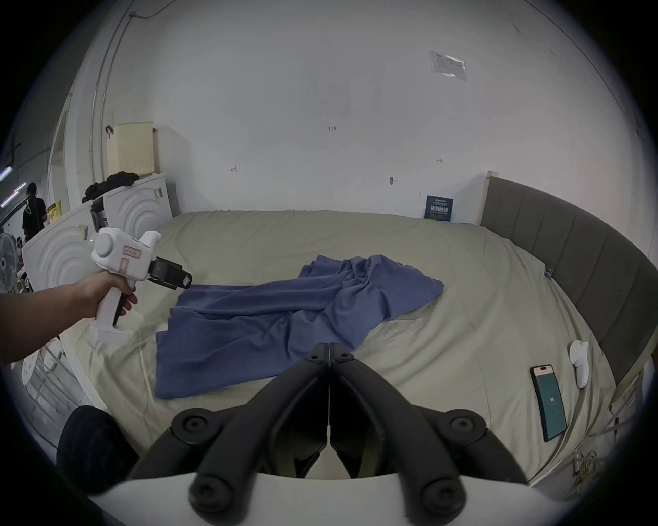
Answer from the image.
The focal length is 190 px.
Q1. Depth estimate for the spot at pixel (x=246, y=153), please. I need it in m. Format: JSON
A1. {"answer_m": 1.024}

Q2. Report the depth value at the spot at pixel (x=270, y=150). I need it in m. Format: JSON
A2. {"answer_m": 1.001}

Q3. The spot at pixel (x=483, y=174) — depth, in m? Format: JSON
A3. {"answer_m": 0.859}

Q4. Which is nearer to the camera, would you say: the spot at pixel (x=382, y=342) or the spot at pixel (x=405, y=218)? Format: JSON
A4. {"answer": "spot at pixel (x=382, y=342)"}

